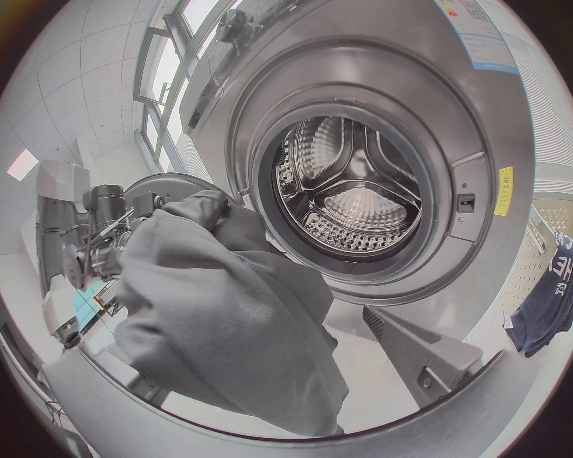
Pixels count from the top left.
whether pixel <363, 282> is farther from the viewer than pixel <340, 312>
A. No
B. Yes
A.

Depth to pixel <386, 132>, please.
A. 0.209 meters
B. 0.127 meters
B.

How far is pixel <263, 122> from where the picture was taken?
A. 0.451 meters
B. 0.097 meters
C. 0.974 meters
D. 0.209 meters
D.

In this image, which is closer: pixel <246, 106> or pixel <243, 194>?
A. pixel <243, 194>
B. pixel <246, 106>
B.

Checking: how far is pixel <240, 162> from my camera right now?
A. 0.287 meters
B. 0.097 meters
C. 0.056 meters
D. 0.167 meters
A.

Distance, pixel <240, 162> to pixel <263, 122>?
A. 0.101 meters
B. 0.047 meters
A.

